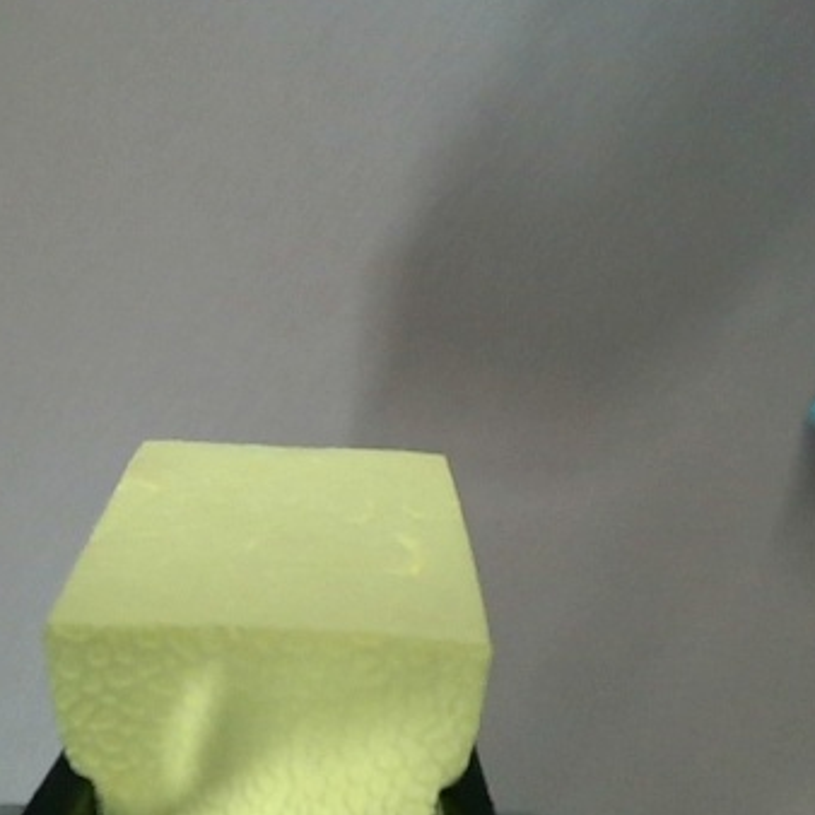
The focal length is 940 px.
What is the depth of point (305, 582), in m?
0.14
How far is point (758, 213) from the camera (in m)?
0.24
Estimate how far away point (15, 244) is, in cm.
27.4
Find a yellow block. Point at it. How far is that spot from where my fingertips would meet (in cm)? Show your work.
Where the fingertips would meet: at (274, 793), depth ≈ 16.4 cm
Yellow block: at (268, 647), depth ≈ 12.8 cm
Forward = object depth − fingertip depth = 12.8 − 16.4 = -3.6 cm
Right of the fingertips ≈ 0.2 cm
Down from the fingertips ≈ -3.4 cm
Distance = √(forward² + right² + down²) = √((-3.6)² + 0.2² + (-3.4)²) = 5.0 cm
